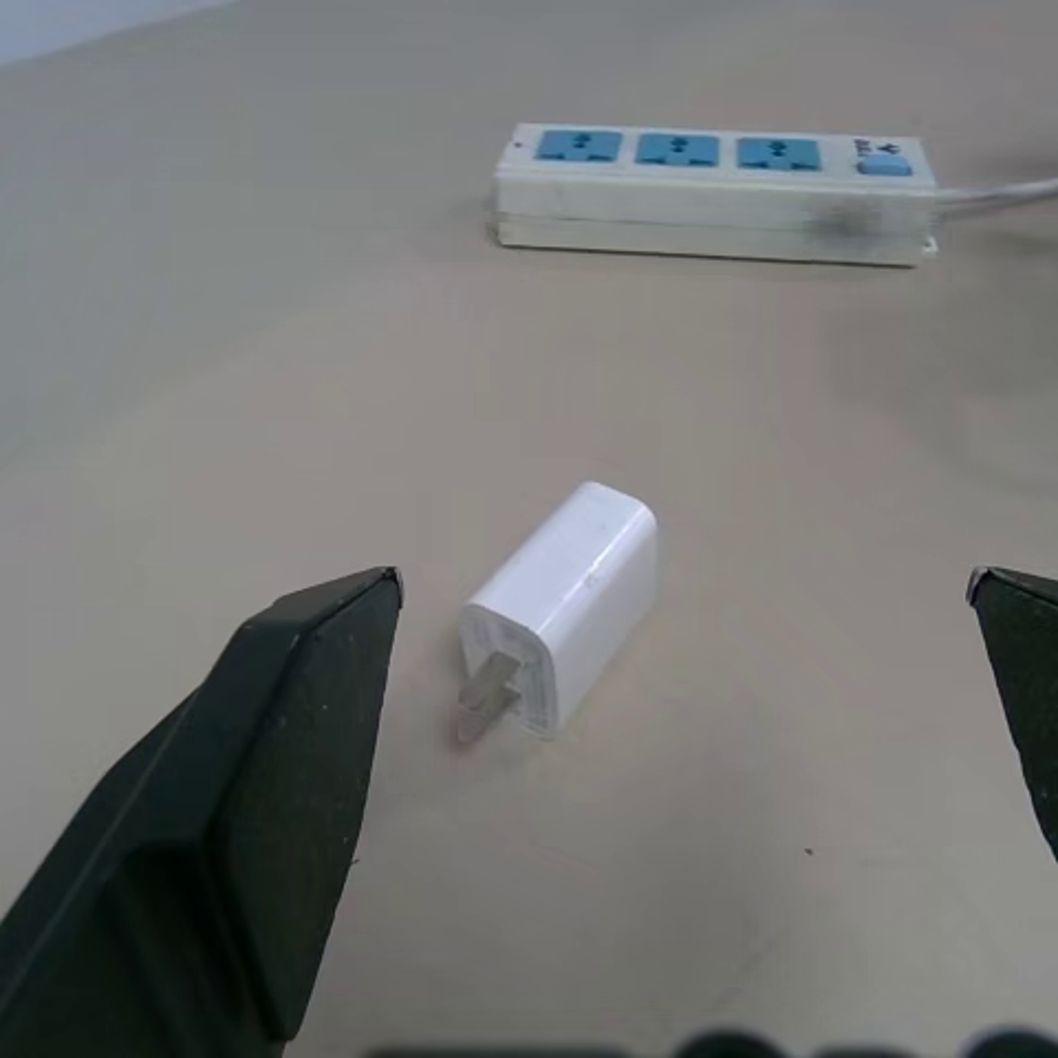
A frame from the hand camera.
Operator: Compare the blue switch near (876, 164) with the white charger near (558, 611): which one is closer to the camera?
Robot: Should be the white charger.
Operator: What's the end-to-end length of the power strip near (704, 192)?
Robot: Around 17.0 cm, longest side.
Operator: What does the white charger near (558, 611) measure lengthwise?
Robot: Around 6.6 cm long.
